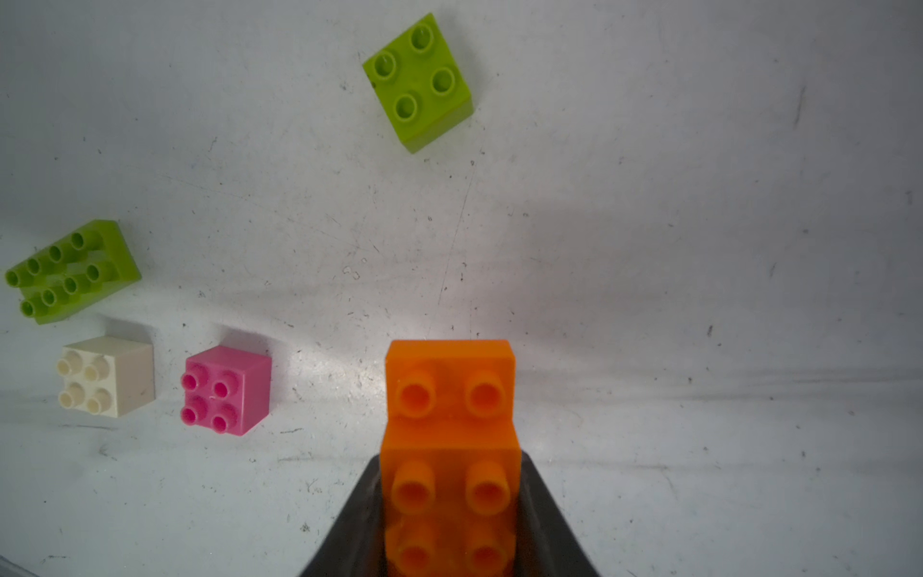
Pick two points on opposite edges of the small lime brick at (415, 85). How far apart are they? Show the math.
True span ≈ 3.2 cm
Edge pixels: (381, 103), (457, 65)
Apparent span = sqrt((457 - 381)^2 + (103 - 65)^2) = 85 px
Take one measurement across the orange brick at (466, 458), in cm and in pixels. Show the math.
True span ≈ 3.3 cm
Edge pixels: (380, 458), (520, 458)
Apparent span = 520 - 380 = 140 px
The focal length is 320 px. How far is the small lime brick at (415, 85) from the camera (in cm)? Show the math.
Depth = focal length * true span / apparent span = 320 * 3.2 / 85 = 12.0 cm
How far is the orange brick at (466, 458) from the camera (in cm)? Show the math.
Depth = focal length * true span / apparent span = 320 * 3.3 / 140 = 7.5 cm
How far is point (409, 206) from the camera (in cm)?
14.9
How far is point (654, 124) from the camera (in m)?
0.13
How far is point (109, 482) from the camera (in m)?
0.19
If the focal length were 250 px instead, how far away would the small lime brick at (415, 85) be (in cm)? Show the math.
Depth = focal length * true span / apparent span = 250 * 3.2 / 85 = 9.4 cm
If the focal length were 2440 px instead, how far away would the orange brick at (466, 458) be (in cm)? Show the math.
Depth = focal length * true span / apparent span = 2440 * 3.3 / 140 = 57.5 cm
